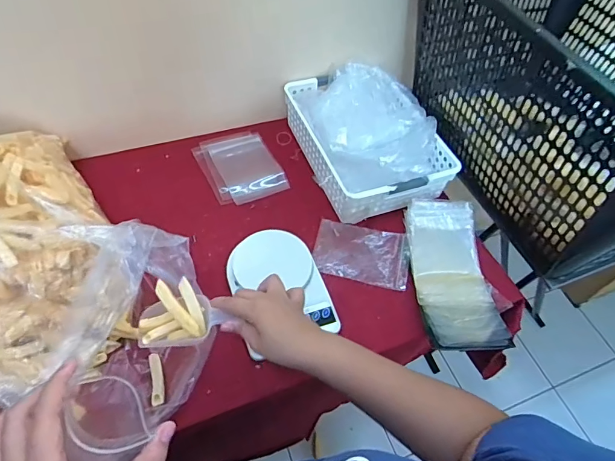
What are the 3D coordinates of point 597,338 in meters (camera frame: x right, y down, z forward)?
(1.120, 0.417, 1.652)

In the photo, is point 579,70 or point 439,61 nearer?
point 579,70

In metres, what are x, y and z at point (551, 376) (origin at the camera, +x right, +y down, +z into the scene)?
(0.865, 0.517, 1.516)

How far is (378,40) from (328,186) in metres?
0.32

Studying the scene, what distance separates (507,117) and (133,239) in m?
0.53

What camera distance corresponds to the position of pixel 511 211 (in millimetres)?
675

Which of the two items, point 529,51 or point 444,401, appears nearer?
point 444,401

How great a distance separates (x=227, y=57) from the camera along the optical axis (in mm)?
792

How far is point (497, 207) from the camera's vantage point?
0.71 meters

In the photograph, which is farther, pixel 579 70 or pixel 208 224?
pixel 208 224

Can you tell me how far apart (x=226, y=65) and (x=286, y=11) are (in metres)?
0.15

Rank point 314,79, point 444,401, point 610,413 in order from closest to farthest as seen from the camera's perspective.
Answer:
point 444,401
point 314,79
point 610,413

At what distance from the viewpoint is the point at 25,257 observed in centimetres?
53.1

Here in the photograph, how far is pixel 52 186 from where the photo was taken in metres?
0.56

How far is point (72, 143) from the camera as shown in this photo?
75.2 cm

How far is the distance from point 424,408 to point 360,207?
33.5cm

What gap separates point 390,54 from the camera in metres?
0.83

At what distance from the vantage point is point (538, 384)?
5.006 feet

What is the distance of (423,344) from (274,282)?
22.5 cm

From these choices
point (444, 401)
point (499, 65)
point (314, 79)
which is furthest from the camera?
point (314, 79)

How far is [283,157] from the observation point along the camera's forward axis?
2.624ft

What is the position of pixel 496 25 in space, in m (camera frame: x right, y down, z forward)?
(0.244, -0.264, 0.551)

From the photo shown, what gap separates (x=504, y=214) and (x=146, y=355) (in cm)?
58.3
